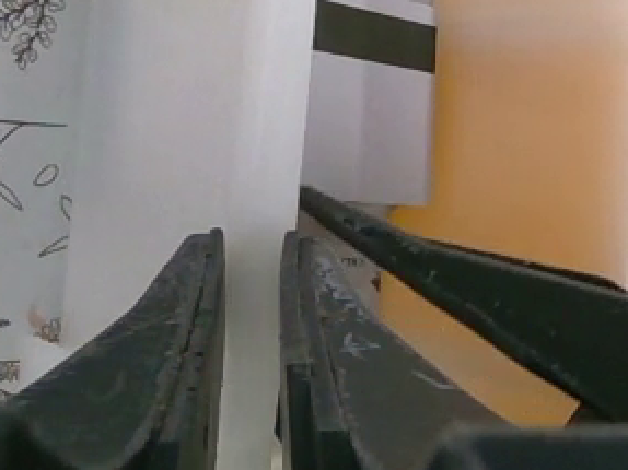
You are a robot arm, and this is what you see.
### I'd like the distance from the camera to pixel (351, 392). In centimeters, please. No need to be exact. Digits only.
9

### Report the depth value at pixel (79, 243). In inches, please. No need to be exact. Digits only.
8

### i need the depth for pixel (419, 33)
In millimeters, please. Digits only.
249

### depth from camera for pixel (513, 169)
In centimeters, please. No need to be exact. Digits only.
24

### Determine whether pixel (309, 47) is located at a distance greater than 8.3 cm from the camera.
Yes.

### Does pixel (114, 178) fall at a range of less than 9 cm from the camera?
No.

